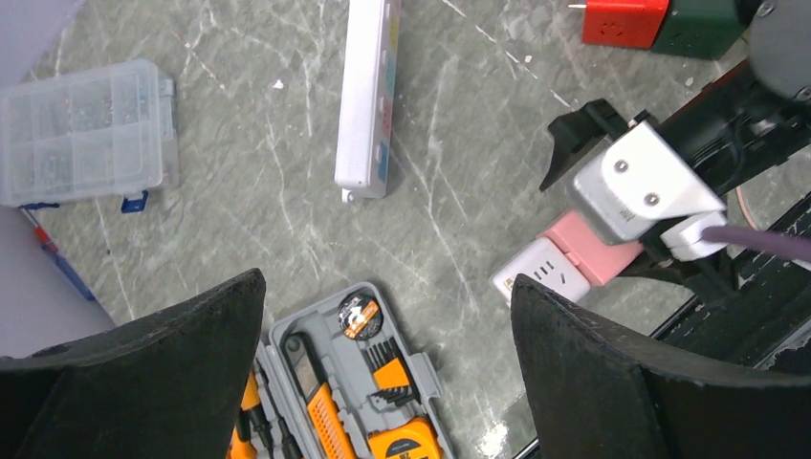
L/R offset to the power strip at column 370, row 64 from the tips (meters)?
0.024 m left.
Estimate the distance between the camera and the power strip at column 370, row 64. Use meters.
About 0.341 m.
